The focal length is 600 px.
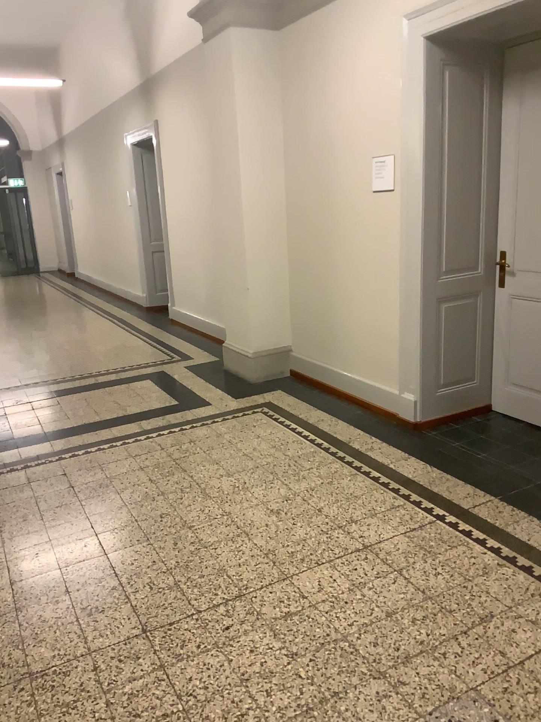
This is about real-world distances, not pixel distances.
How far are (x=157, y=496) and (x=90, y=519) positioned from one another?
37 cm

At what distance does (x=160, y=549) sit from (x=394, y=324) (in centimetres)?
214

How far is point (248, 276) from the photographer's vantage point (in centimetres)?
486

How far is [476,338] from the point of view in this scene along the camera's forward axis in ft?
13.1

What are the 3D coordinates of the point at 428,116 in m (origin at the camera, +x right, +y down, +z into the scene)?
(0.92, -1.38, 3.47)

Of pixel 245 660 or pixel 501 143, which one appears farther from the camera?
pixel 501 143

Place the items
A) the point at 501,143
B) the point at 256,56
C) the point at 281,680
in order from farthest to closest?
1. the point at 256,56
2. the point at 501,143
3. the point at 281,680

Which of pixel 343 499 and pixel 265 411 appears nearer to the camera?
pixel 343 499

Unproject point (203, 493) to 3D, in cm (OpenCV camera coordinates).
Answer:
(-36, 75, 321)

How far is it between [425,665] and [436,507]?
1049 mm

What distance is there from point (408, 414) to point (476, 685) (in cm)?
221

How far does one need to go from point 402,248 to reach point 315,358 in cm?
147

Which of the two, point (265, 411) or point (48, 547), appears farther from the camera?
point (265, 411)

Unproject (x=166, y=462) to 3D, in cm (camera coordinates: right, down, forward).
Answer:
(-62, 66, 361)

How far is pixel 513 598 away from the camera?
2250mm

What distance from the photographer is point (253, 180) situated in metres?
4.82

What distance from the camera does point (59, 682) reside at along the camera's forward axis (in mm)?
1972

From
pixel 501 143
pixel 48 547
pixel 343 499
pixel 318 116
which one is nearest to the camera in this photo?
pixel 48 547

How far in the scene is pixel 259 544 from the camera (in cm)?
270

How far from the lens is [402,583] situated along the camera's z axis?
93.2 inches

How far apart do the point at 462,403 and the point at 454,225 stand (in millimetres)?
1197

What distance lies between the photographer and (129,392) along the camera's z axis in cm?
495

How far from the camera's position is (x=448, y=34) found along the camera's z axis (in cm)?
329
